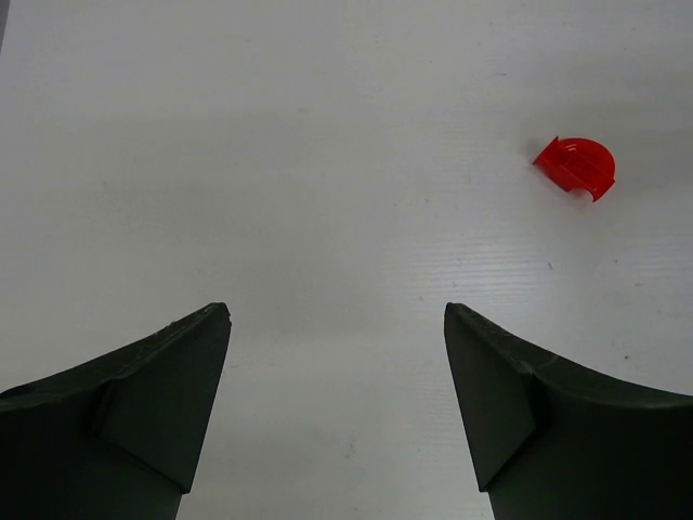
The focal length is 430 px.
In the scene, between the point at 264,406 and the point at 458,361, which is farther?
the point at 264,406

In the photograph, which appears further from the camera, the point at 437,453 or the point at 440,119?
the point at 440,119

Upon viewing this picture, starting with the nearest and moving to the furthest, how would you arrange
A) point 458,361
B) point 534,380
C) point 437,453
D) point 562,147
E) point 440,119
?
point 534,380
point 458,361
point 437,453
point 562,147
point 440,119

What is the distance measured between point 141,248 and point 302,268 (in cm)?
11.6

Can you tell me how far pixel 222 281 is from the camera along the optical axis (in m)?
0.290

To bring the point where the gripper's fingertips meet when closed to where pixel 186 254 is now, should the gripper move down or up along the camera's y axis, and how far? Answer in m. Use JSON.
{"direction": "up", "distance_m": 0.025}

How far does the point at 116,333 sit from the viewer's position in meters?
0.285

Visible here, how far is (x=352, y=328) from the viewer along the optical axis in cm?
27.9

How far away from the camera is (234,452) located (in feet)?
0.871

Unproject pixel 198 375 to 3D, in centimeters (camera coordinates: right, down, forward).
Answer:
(-4.4, 3.2, 12.2)

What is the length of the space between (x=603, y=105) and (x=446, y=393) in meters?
0.235

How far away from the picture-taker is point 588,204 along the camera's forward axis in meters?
0.289

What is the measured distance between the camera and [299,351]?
277mm

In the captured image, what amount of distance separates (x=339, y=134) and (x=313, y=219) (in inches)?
2.64

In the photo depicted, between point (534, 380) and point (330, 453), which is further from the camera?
point (330, 453)

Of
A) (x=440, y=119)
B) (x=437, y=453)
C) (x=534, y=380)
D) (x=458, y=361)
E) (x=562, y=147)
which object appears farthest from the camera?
(x=440, y=119)

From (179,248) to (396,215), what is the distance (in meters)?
0.154

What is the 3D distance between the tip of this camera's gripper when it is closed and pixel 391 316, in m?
0.135

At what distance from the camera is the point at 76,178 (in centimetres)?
31.2

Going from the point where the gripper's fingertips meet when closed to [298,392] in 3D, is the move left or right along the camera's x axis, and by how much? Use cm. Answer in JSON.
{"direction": "left", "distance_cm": 2.7}

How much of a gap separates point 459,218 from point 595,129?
0.120 metres

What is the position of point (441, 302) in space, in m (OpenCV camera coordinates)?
(0.060, 0.024, 0.279)

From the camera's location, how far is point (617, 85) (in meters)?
0.307

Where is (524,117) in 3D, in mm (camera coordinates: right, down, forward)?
(127, -108, 305)

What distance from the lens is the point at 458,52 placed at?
320mm

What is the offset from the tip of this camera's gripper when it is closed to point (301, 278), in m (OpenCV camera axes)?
(-0.027, -0.007, 0.138)

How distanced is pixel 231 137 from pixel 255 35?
8.9 centimetres
